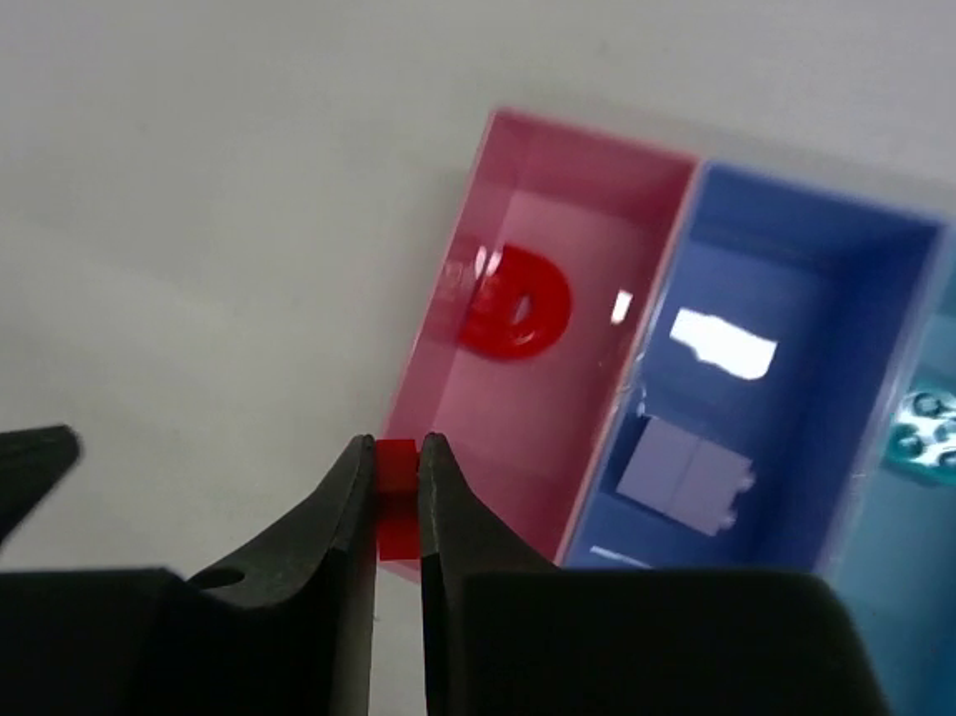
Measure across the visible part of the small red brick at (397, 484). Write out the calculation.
True span ≈ 2.4 cm
Opposite edges: (397, 440), (397, 560)
Span in pixels = 560 − 440 = 120 px
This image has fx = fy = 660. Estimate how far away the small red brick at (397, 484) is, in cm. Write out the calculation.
Depth = focal length × true span ÷ span in pixels = 660 × 2.4 ÷ 120 = 13.2 cm
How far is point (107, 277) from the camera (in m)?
0.345
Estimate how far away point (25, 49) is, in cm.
36.6
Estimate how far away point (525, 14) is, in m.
0.303
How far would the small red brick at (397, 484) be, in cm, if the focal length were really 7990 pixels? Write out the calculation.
Depth = focal length × true span ÷ span in pixels = 7990 × 2.4 ÷ 120 = 159.8 cm
